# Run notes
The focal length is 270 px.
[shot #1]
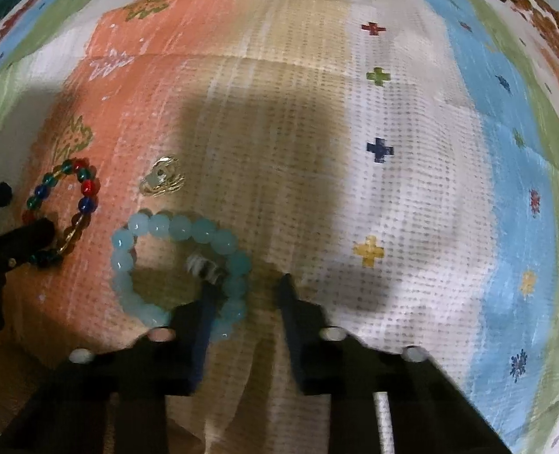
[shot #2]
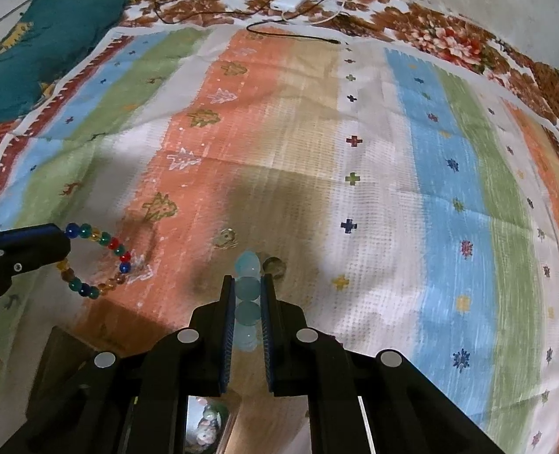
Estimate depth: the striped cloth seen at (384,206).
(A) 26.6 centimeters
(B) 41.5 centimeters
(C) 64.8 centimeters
A
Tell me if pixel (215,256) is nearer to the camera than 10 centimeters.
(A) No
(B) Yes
A
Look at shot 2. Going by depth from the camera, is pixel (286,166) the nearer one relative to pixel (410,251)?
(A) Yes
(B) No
B
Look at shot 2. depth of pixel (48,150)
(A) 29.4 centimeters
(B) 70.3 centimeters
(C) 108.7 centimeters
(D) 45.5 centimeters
A
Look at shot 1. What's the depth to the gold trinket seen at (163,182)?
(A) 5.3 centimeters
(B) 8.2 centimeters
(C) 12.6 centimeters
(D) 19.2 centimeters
C
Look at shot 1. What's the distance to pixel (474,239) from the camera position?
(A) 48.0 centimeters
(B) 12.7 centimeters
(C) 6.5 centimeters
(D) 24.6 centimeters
B
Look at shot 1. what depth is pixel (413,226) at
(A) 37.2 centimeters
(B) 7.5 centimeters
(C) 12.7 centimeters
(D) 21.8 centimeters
C
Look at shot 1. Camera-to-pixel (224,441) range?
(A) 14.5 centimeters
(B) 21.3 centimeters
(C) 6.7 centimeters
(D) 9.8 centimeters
D
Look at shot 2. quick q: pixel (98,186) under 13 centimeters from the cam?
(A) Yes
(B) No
B
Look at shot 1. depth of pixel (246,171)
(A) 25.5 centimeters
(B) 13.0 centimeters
B
